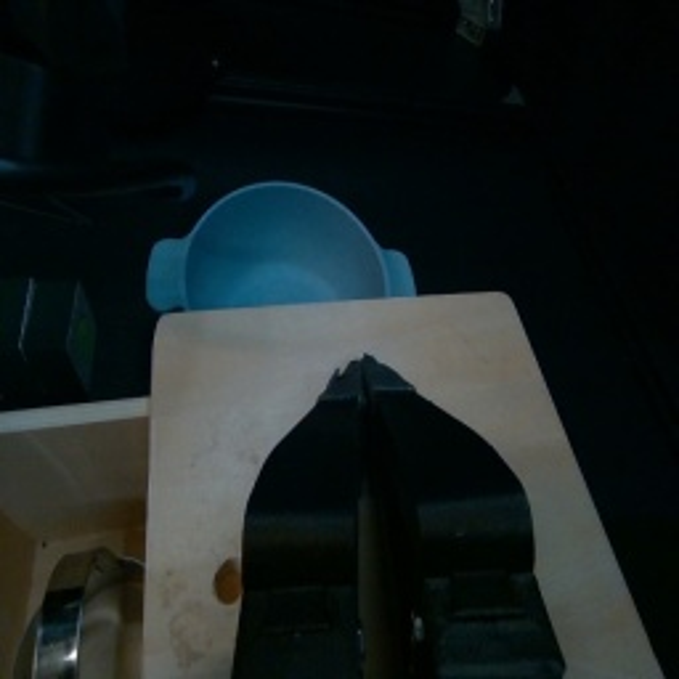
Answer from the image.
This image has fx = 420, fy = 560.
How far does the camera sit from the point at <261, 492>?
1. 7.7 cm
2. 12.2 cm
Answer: 1
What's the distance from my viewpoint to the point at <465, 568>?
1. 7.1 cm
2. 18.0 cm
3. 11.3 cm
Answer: 1
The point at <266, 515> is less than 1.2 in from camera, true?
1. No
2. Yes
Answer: 1
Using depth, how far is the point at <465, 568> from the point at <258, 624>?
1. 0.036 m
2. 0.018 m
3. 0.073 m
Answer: 1
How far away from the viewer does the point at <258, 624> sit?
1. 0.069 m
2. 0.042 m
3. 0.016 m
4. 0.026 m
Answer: 1
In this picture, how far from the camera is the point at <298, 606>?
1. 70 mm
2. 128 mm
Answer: 1
